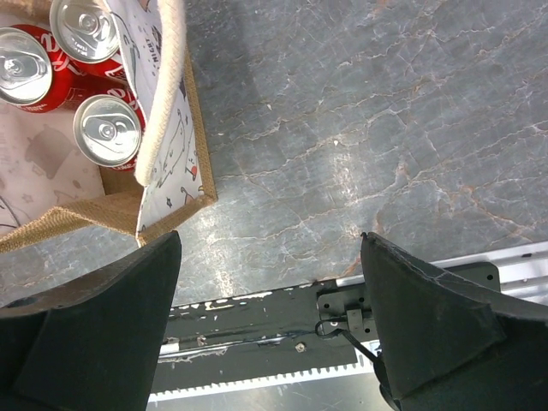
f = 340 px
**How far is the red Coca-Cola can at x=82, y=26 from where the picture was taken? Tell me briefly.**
Somewhere near 23.5 cm.

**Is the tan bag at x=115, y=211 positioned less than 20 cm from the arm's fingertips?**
Yes

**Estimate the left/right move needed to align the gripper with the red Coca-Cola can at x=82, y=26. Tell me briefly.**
13.3 cm to the left, more or less.

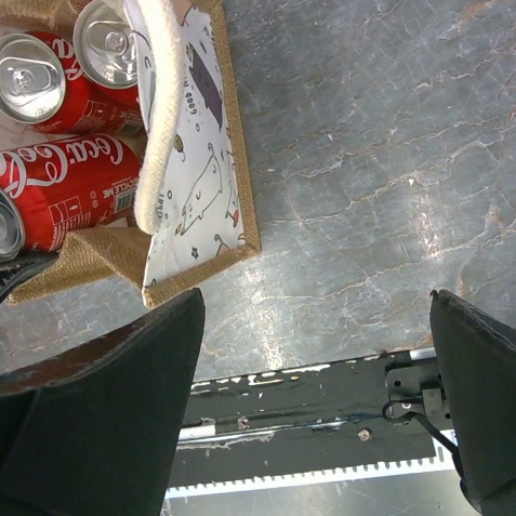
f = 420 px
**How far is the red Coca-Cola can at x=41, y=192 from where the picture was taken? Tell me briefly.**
Somewhere near 23.6 cm.

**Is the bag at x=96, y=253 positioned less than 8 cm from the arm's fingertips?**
No

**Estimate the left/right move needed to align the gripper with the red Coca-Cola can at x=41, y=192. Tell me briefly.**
15.6 cm to the left, more or less.

